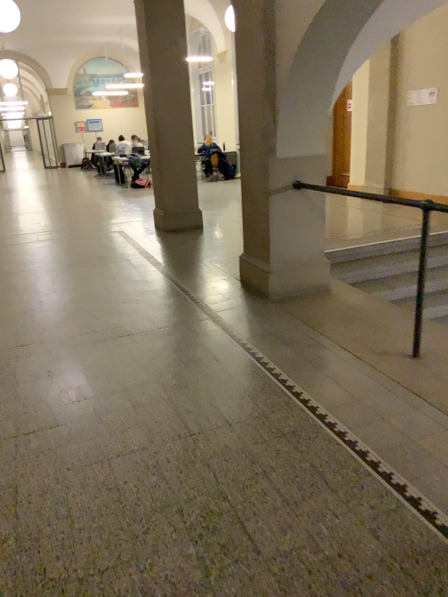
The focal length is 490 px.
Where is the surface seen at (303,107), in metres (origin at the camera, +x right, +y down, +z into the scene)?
(0.61, -1.39, 3.72)

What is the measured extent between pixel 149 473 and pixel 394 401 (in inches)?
51.6

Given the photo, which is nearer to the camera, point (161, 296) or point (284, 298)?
point (284, 298)

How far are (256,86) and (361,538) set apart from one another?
3209 millimetres

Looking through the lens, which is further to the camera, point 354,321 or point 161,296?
point 161,296

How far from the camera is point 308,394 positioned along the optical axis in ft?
8.87

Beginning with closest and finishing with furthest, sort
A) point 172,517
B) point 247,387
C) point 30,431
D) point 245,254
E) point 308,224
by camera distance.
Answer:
point 172,517 → point 30,431 → point 247,387 → point 308,224 → point 245,254

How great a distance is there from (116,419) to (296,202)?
2336mm

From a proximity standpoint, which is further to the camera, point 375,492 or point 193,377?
point 193,377

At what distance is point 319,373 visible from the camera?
2.92 meters

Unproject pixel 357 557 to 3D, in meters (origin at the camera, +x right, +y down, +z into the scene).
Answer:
(0.45, 0.90, 1.67)

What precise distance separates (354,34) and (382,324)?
6.68 feet

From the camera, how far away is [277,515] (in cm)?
188

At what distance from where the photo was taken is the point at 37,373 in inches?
124

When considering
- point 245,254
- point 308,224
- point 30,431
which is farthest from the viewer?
point 245,254

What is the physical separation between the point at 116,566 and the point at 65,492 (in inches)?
19.1

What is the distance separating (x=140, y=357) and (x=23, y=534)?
4.98 ft

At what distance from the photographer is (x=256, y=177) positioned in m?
4.00

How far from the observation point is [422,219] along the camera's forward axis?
291cm

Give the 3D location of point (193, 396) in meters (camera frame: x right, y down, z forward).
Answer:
(-0.16, 0.58, 2.76)

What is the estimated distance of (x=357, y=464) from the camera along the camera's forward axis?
7.02ft

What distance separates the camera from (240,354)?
3229mm

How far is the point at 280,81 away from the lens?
144 inches
